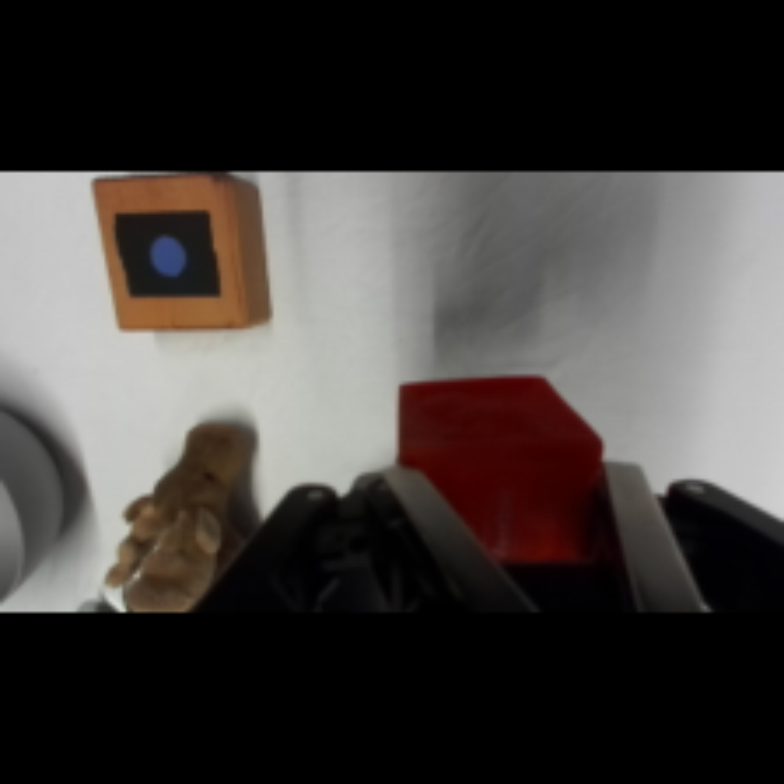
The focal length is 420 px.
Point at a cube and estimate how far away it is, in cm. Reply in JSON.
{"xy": [183, 250], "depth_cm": 24.8}
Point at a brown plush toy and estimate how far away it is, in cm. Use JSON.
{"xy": [180, 540], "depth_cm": 25.4}
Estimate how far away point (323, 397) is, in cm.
29.6
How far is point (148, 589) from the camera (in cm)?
23.7
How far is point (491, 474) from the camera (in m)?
0.12
